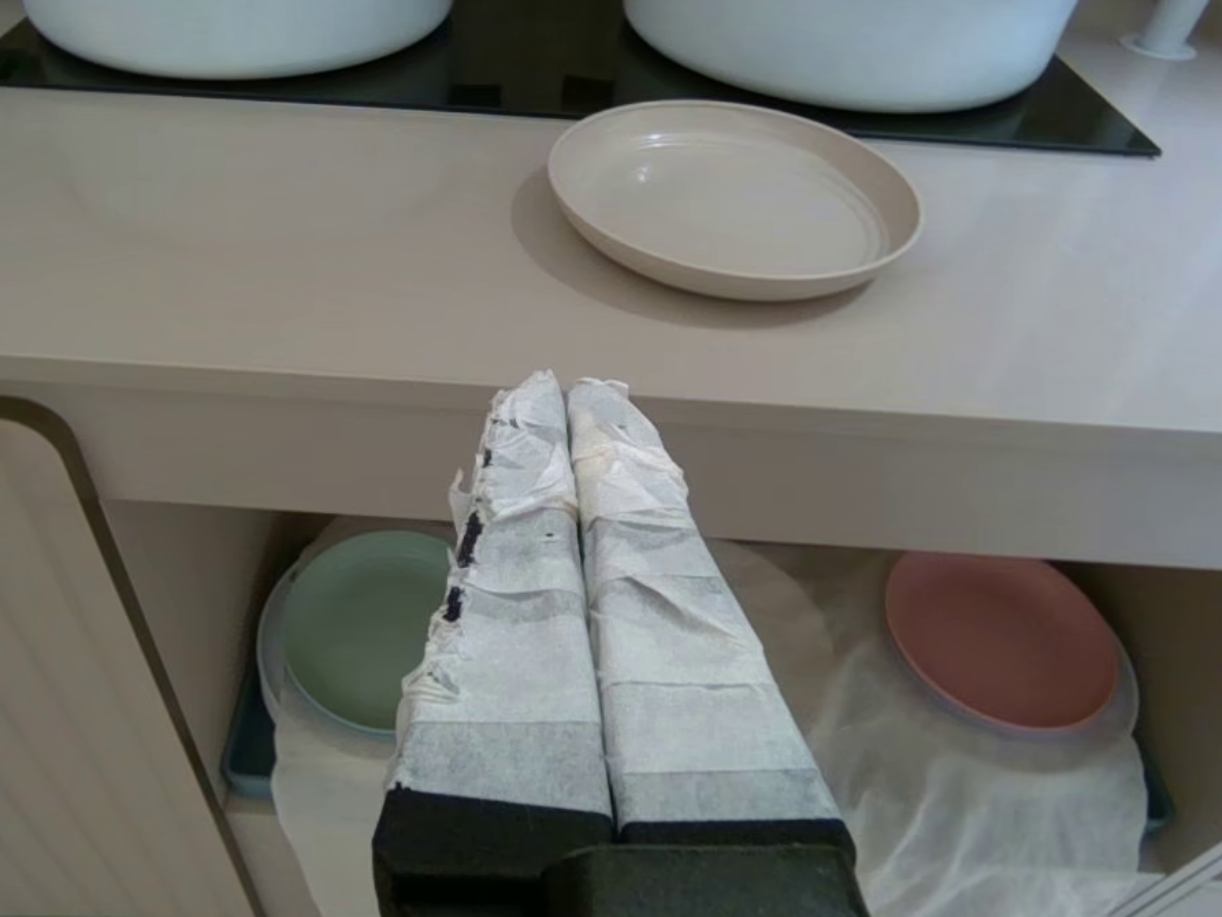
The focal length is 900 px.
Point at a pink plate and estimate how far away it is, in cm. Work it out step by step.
Position in the image: (1002, 638)
Opposite edges: (889, 636), (1124, 651)
Size in pixels = √((1124 − 889)² + (651 − 636)²) = 235 px
True size ≈ 19.8 cm
Depth = focal length × true size ÷ size in pixels = 900 × 19.8 ÷ 235 = 75.8 cm
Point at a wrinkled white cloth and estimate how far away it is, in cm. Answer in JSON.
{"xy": [981, 795], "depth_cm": 71.2}
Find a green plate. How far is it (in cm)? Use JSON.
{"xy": [359, 630], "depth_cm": 78.0}
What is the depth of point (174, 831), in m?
0.726
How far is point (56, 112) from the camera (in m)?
0.553
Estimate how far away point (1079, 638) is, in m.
0.777
